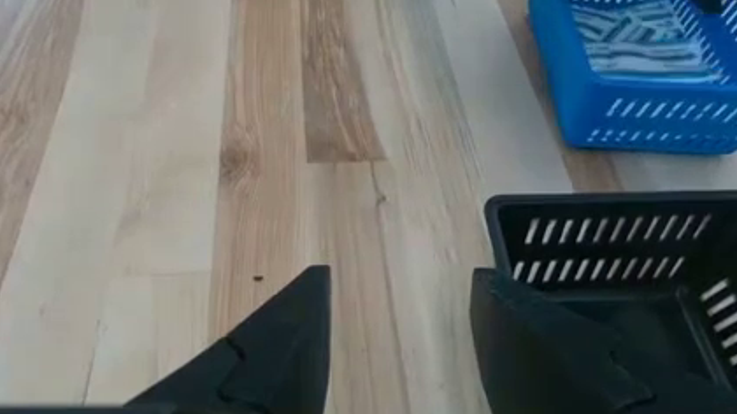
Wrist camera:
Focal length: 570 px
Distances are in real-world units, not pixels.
- Quick check: how far is the point at (171, 134) from the point at (46, 381)?
- 5.1 in
- Estimate how far from the lens the black basket at (646, 295) is.
- 9.8 in
- what depth is the point at (678, 93) at
- 10.1 in
- Which has the larger depth value, the point at (423, 135) or the point at (550, 399)?
- the point at (423, 135)
- How far is the point at (46, 381) from where the picture was taken?
- 8.4 in
- How far off is the point at (92, 260) from whoever took this picture?
- 9.6 in
